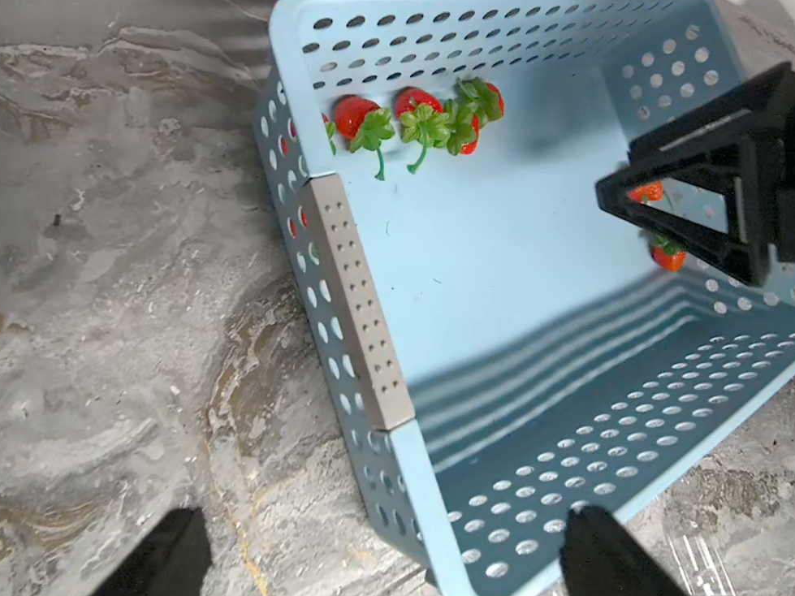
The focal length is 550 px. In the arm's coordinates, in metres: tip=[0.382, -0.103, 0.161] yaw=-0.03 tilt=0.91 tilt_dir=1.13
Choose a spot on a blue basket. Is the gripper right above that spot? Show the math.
Blue basket: pixel (542, 375)
Going straight down, the gripper lands at: (222, 485)
Error right in the picture ~ 0.173 m
Error up in the picture ~ 0.049 m
Picture right, in the arm's axes = (cos(yaw), sin(yaw)) = (cos(-0.03), sin(-0.03)) = (1.000, -0.030)
Picture up, in the arm's axes = (-sin(yaw), cos(yaw)) = (0.030, 1.000)
Move = error right * picture right + error up * picture up = 0.173 * (1.000, -0.030) + 0.049 * (0.030, 1.000) = (0.174, 0.044) m
New position = tip + move = (0.382, -0.103) + (0.174, 0.044) = (0.556, -0.059) m
Distance to move = sqrt(0.174**2 + 0.044**2) = 0.179 m
Lined up (within 0.02 m)? 0.179 >= 0.02, so no
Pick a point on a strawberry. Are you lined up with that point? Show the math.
Strawberry: pixel (363, 122)
Going straight down, the gripper lands at: (222, 485)
Error right in the picture ~ 0.049 m
Error up in the picture ~ 0.160 m
Picture right, in the arm's axes = (cos(yaw), sin(yaw)) = (cos(-0.03), sin(-0.03)) = (1.000, -0.030)
Picture up, in the arm's axes = (-sin(yaw), cos(yaw)) = (0.030, 1.000)
Move = error right * picture right + error up * picture up = 0.049 * (1.000, -0.030) + 0.160 * (0.030, 1.000) = (0.054, 0.159) m
New position = tip + move = (0.382, -0.103) + (0.054, 0.159) = (0.436, 0.056) m
Distance to move = sqrt(0.054**2 + 0.159**2) = 0.168 m
Lined up (within 0.02 m)? 0.168 >= 0.02, so no
